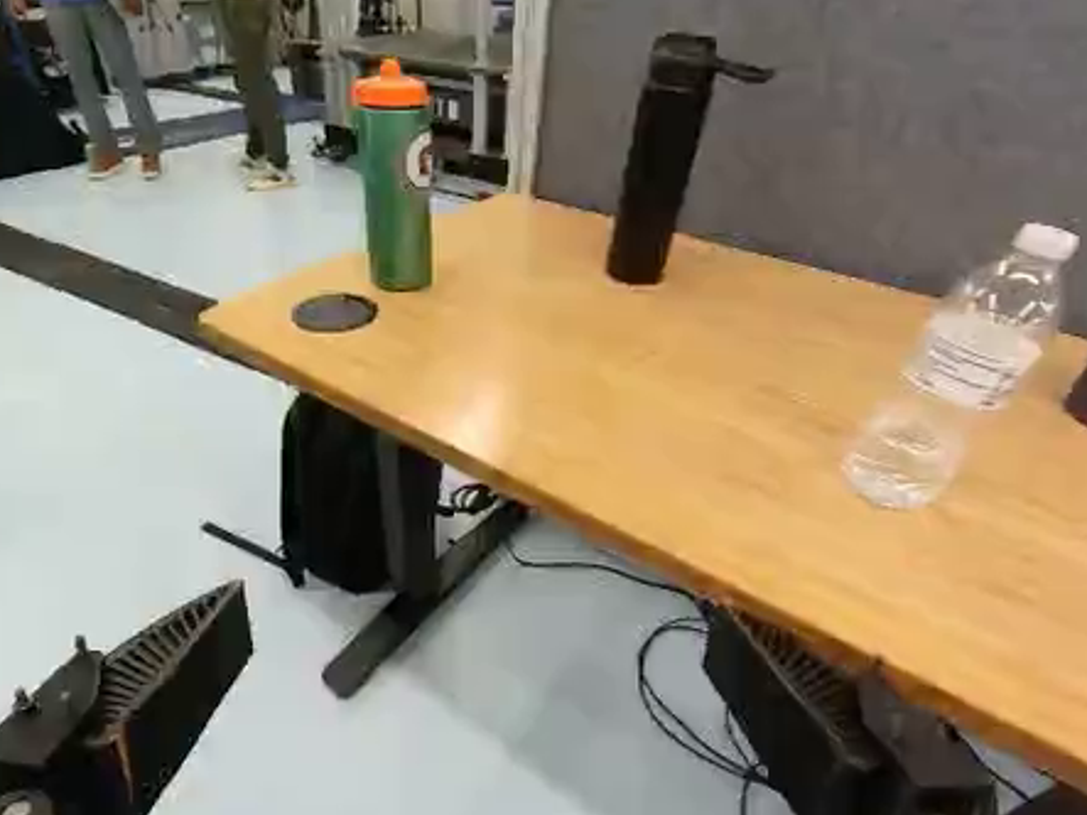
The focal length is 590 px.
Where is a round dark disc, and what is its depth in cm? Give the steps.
Location: (332, 312)
Endpoints: (293, 312), (376, 312)
Span in pixels = 376 - 293 = 83 px
Physical span ≈ 8.7 cm
Depth = focal length · physical span / span in pixels = 590 · 8.7 / 83 = 61.8 cm
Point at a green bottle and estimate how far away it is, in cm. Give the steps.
Location: (391, 99)
Endpoints: (364, 176), (430, 172)
Span in pixels = √((430 - 364)² + (176 - 172)²) = 66 px
Physical span ≈ 6.7 cm
Depth = focal length · physical span / span in pixels = 590 · 6.7 / 66 = 59.9 cm
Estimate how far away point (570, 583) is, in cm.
120.1
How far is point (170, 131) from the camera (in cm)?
414.0
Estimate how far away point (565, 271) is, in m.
0.735
